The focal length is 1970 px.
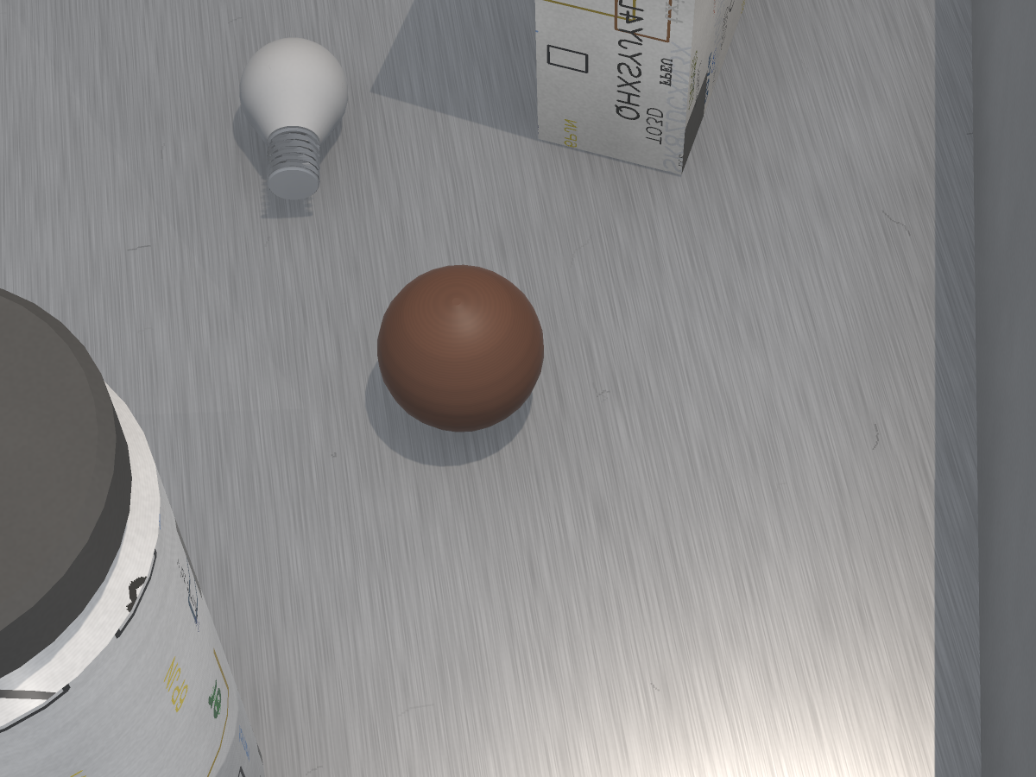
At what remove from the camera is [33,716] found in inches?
10.31

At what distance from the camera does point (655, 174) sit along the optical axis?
0.453 m

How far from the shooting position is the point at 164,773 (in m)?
0.304

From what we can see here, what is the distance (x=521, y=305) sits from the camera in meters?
0.400

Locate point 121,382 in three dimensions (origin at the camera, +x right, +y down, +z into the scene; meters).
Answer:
(-0.086, -0.001, 0.427)

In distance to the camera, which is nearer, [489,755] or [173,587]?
[173,587]

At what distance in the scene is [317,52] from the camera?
1.460 feet

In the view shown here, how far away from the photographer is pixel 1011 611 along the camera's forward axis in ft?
1.175

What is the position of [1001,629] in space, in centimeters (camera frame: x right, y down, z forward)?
(9.0, 4.5, 36.7)

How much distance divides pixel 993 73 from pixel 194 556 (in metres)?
0.202

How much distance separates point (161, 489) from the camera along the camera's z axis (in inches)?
11.02

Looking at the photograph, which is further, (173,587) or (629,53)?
(629,53)

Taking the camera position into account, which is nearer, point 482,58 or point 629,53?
point 629,53

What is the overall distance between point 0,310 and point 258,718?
0.139 meters

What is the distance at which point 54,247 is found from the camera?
0.446 m

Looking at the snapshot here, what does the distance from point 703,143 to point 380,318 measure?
88mm

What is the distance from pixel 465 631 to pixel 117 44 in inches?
7.04
